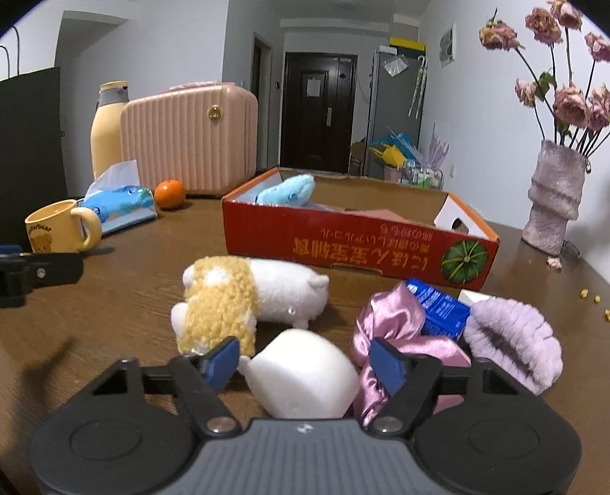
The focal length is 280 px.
Q1. From where this photo was taken, how far away is the point at [259, 243]?
A1. Around 33.2 centimeters.

Q2. Which is nearer to us in this shot, the point at [78, 241] or the point at [470, 186]?
A2. The point at [78, 241].

Q3. Check whether the distance from the camera to the point at [392, 233] exceeds 10 centimeters.
A3. Yep.

Q4. The point at [259, 377] further away than the point at [180, 380]?
A4. Yep.

Q5. how far away is the point at [335, 151] from the camera in this shot
A5. Around 448.2 centimeters.

Q6. Any idea how far the point at [470, 186] is from the point at [259, 377]?
A6. Around 165.2 centimeters.

